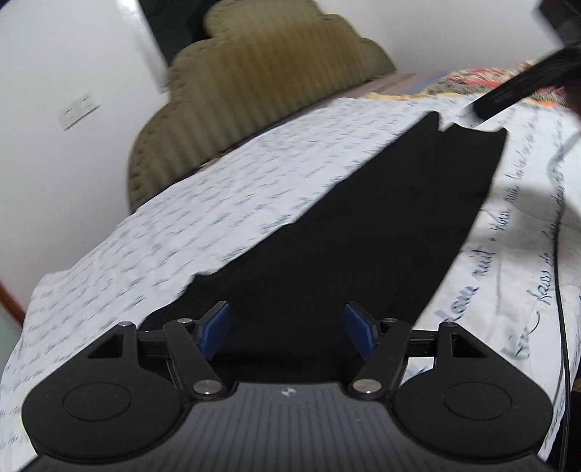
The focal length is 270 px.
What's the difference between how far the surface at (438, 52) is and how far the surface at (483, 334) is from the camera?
The difference in camera distance, the surface at (438, 52) minus the surface at (483, 334), is 119 centimeters.
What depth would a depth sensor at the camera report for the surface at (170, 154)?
Seen from the camera, the surface at (170, 154) lies at a depth of 102 centimeters.
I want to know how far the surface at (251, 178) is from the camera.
As far as I can tell, the surface at (251, 178) is 56 centimeters from the camera.
